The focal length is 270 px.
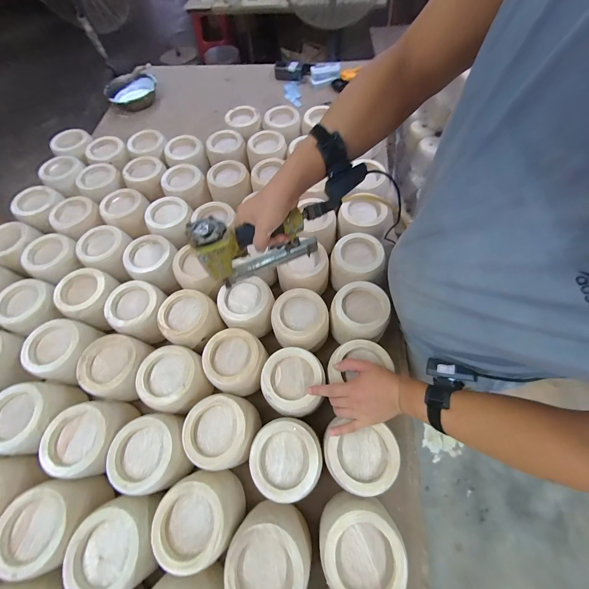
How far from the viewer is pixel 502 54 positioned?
8.18 inches

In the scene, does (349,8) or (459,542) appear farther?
(349,8)

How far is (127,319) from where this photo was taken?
0.600 m

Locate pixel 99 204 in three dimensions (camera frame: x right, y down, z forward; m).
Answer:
(-0.563, -0.259, 0.763)

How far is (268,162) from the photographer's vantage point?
2.624 ft

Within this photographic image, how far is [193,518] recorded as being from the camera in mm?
447

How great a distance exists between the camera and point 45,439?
1.588ft

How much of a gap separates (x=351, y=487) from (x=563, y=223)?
0.454 m

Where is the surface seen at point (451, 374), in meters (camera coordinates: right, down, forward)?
(0.252, 0.128, 0.425)

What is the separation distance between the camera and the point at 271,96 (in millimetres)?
1169

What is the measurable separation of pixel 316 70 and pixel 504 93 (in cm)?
113.3

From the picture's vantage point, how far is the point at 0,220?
1398 mm

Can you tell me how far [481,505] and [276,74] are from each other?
1851 millimetres

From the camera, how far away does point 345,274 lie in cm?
63.0

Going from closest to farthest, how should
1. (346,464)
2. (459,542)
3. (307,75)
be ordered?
(346,464) < (459,542) < (307,75)

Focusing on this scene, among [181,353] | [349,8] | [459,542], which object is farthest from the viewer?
[349,8]

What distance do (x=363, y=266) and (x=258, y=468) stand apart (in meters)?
0.461

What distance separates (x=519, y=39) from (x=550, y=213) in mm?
129

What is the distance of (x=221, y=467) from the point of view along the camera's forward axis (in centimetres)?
48.5

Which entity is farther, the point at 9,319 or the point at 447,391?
the point at 9,319

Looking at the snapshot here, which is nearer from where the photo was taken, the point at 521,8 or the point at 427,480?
the point at 521,8

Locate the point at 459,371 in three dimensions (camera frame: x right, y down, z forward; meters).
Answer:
(0.262, 0.122, 0.420)

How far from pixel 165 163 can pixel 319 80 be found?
2.386 feet
